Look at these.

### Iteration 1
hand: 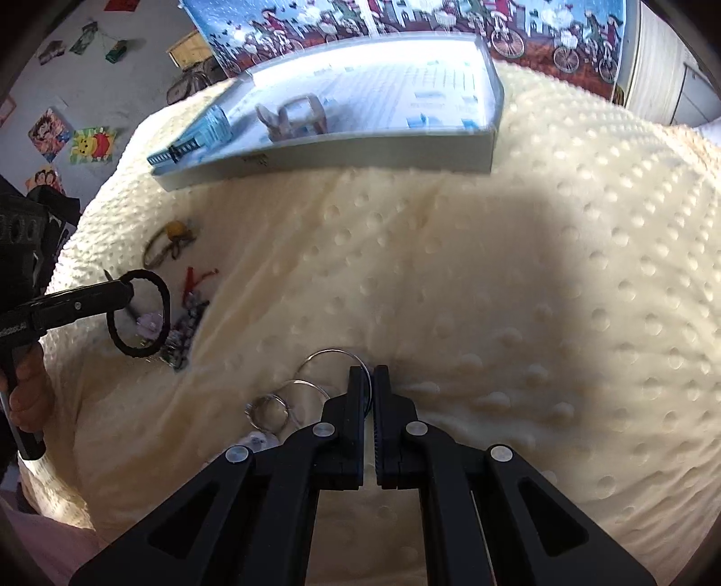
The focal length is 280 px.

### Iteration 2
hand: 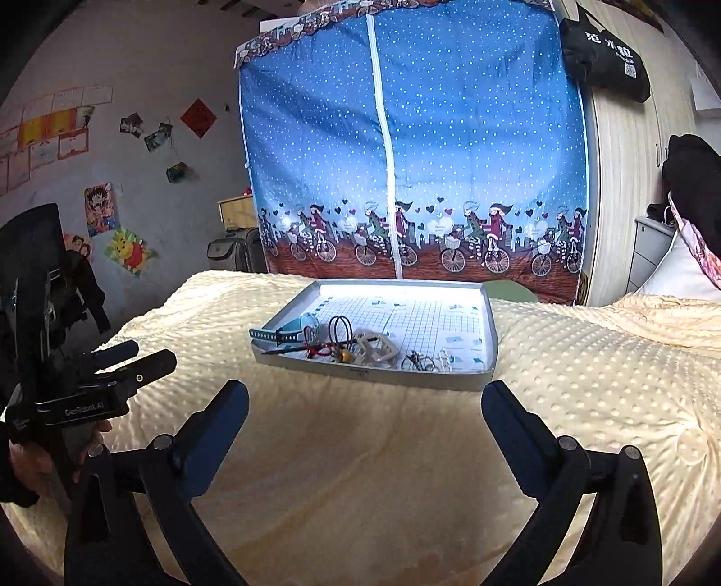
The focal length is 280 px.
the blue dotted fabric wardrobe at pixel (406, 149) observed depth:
907 millimetres
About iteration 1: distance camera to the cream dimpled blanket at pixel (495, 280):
124 millimetres
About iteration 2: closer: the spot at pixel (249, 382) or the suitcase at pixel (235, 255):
the spot at pixel (249, 382)
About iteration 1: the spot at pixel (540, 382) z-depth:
97 millimetres
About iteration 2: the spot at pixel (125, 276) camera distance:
1563 millimetres
